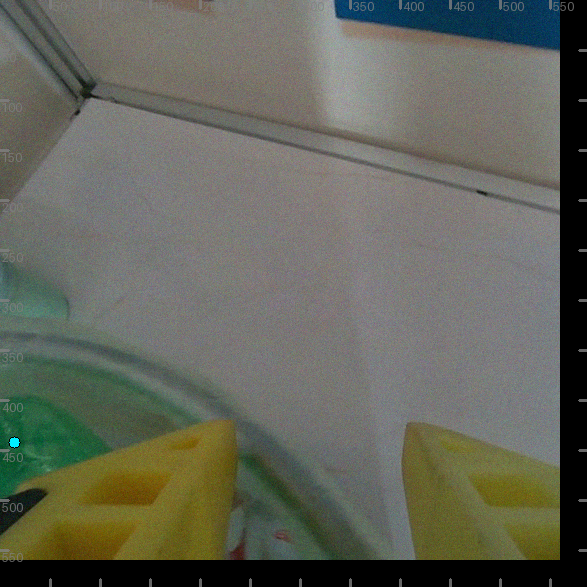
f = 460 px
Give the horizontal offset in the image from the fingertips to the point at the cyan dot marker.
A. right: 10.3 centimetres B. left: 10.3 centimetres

B

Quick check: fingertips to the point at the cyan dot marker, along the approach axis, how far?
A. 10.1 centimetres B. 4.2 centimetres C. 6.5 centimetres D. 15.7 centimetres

B

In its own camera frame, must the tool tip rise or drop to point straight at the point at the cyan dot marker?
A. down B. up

A

